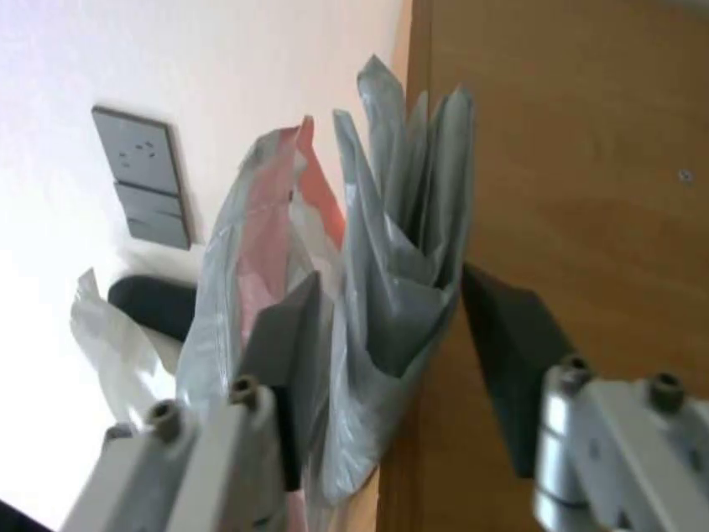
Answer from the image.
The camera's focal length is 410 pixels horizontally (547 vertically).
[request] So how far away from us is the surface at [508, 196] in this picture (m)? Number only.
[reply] 0.192
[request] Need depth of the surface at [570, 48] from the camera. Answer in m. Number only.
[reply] 0.263
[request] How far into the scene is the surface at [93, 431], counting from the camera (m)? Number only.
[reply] 1.219
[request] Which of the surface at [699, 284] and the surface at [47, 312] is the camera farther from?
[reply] surface at [47, 312]
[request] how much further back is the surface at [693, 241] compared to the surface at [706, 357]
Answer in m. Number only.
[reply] 0.030
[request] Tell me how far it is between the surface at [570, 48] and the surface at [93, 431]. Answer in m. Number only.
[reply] 1.405
